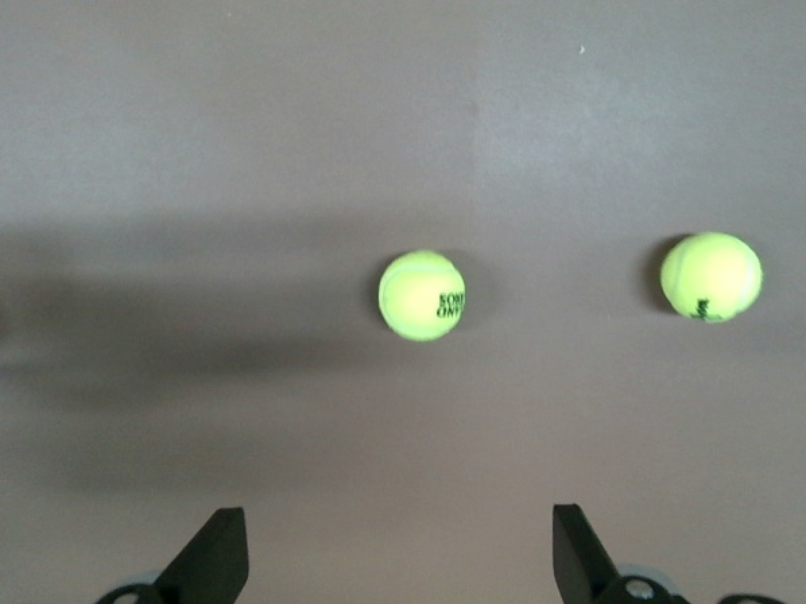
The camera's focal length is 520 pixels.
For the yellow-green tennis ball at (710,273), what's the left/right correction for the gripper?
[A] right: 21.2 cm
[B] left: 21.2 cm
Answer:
[A] right: 21.2 cm
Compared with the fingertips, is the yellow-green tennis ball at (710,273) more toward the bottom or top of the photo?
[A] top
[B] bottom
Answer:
[A] top
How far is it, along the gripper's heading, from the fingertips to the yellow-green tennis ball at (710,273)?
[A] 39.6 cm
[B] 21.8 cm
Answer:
[B] 21.8 cm
